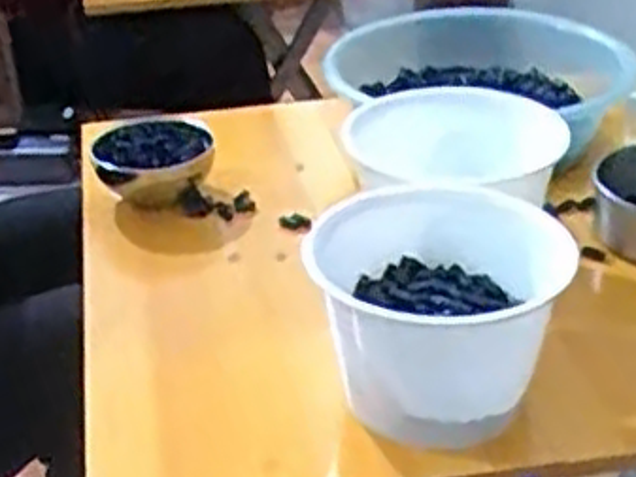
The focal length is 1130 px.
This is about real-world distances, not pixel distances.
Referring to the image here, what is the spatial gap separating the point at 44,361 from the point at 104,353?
0.078m

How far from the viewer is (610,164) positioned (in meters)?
1.004

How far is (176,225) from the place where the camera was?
1.054m

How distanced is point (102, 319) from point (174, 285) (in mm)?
71

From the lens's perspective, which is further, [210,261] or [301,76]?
[301,76]

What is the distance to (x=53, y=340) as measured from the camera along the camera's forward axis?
3.376 ft

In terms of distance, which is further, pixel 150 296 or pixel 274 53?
pixel 274 53

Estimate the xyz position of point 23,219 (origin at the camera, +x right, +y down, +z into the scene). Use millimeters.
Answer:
(-293, -19, 1117)

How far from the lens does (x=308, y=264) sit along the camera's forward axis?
2.483 ft

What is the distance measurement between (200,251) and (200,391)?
15.1cm

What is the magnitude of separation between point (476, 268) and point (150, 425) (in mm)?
306

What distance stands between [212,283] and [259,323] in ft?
0.245

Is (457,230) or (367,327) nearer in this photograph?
(367,327)

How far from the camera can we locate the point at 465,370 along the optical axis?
0.695 meters

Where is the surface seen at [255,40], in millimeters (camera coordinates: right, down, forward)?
(-109, -345, 1968)

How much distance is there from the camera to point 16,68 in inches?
84.72

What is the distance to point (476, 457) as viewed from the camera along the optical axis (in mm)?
760

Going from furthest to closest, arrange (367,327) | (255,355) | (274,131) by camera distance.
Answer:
(274,131) > (255,355) > (367,327)

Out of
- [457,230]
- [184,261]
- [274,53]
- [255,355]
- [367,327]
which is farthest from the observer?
[274,53]

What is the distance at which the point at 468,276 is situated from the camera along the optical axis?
0.822 meters

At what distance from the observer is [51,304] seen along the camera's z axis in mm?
1016

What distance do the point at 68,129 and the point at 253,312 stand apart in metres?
0.844

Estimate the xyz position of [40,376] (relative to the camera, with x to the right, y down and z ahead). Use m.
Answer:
(-0.256, 0.127, 1.037)
